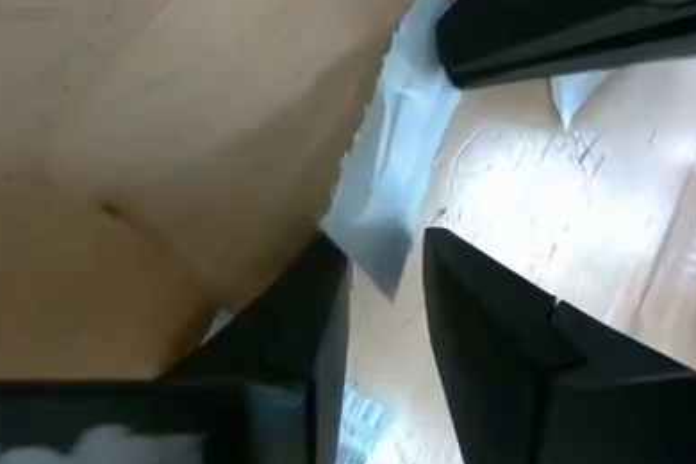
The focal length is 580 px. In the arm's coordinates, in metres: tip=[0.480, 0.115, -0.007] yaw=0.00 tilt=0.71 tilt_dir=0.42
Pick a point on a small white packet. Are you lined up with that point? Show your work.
Small white packet: at (386, 166)
Going straight down, the gripper lands at: (380, 255)
Offset right in the picture ≈ 0.001 m
Offset up in the picture ≈ 0.018 m
Picture right, in the arm's axes = (cos(yaw), sin(yaw)) = (cos(0.00), sin(0.00)) = (1.000, 0.000)
Picture up, in the arm's axes = (-sin(yaw), cos(yaw)) = (0.000, 1.000)
Move = offset right * picture right + offset up * picture up = 0.001 * (1.000, 0.000) + 0.018 * (0.000, 1.000) = (0.001, 0.018) m
Target = tip + move = (0.480, 0.115) + (0.001, 0.018) = (0.481, 0.133) m
Distance to move = sqrt(0.001^2 + 0.018^2) = 0.018 m
Lined up (within 0.02 m)? 0.018 < 0.02, so yes
